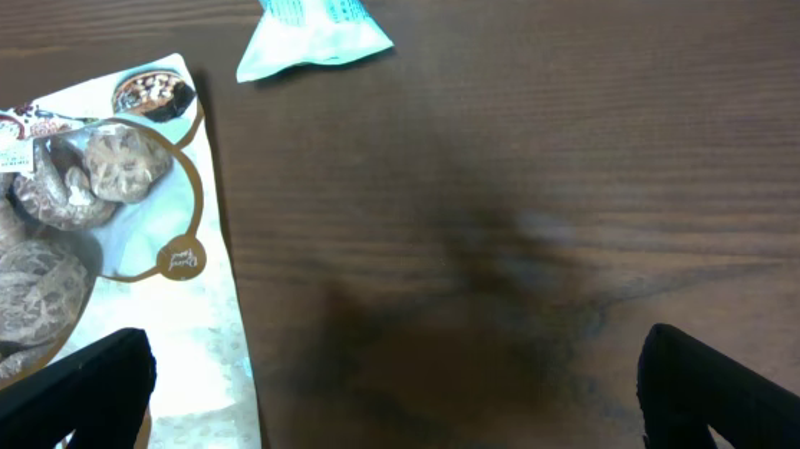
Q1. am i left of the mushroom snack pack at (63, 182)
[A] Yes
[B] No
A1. B

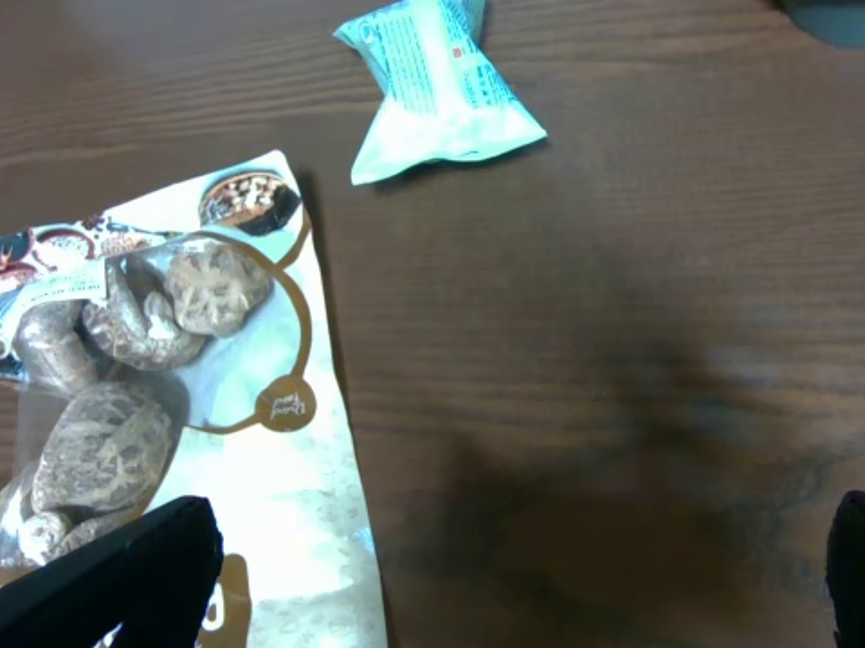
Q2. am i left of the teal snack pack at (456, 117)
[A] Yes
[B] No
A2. B

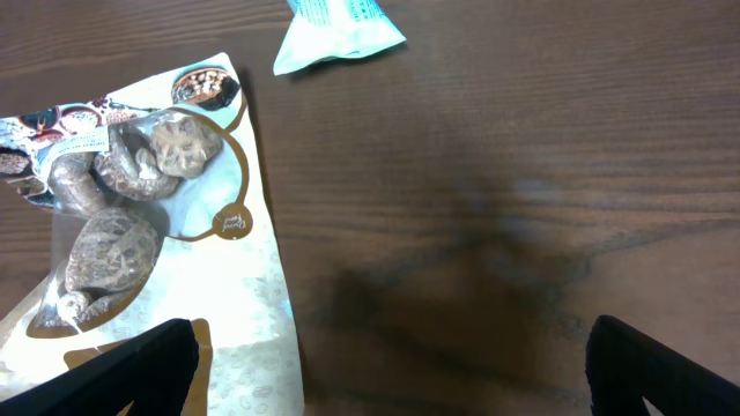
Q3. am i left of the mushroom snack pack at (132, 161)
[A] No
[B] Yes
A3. A

